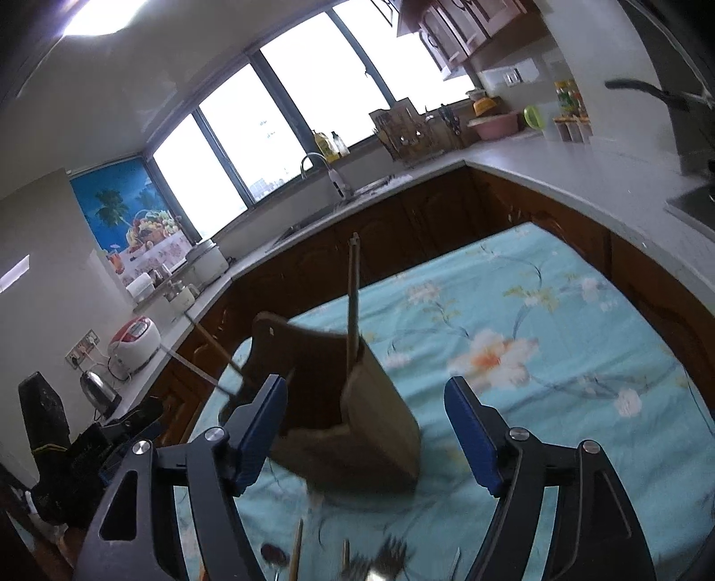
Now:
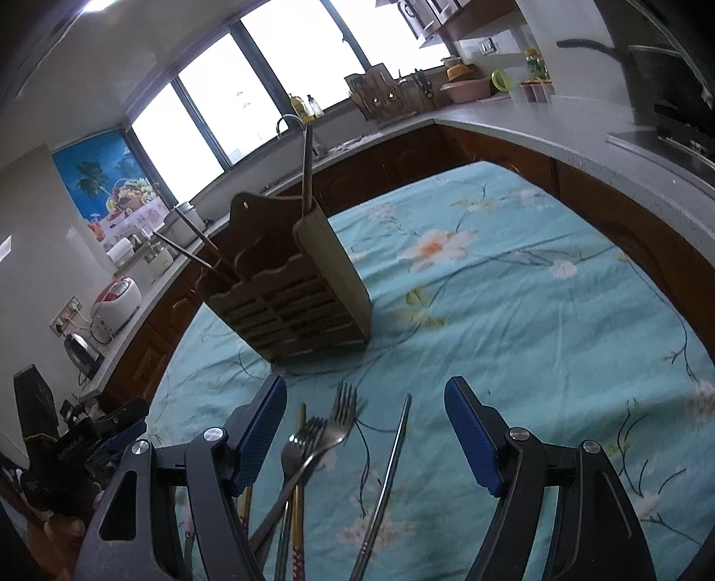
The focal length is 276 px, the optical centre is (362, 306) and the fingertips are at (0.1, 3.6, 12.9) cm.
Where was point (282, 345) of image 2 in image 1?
[320, 475]
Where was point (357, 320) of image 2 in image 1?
[408, 468]
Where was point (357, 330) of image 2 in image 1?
[405, 474]
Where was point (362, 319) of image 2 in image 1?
[411, 460]
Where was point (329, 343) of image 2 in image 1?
[373, 481]
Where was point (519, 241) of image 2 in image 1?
[585, 360]
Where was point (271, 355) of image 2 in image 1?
[307, 478]
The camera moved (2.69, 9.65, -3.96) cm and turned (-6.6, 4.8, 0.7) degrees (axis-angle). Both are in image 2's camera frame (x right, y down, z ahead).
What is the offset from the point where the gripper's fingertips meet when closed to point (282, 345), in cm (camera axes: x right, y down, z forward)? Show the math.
Same point in image 1: (320, 475)
Lens distortion: too large to triangulate
Depth ≈ 28.1 cm
Right of the camera ≈ -8.5 cm
Down from the camera ≈ 4.1 cm
Offset = (right, down, depth) - fingertips = (-8.5, 4.1, 28.1) - (0.1, 3.6, 12.9) = (-8.6, 0.5, 15.2) cm
Would the fingertips close on that exact spot? no
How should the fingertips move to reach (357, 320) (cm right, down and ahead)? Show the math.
Same point in image 1: (408, 468)
Lens distortion: too large to triangulate
Depth ≈ 25.2 cm
Right of the camera = (x - centre x) * depth / focal length = (357 - 362) * 25.2 / 276 = -0.5 cm
Down from the camera = (y - centre y) * depth / focal length = (320 - 306) * 25.2 / 276 = 1.3 cm
Offset = (right, down, depth) - fingertips = (-0.5, 1.3, 25.2) - (0.1, 3.6, 12.9) = (-0.6, -2.3, 12.3) cm
Would the fingertips close on that exact spot? no
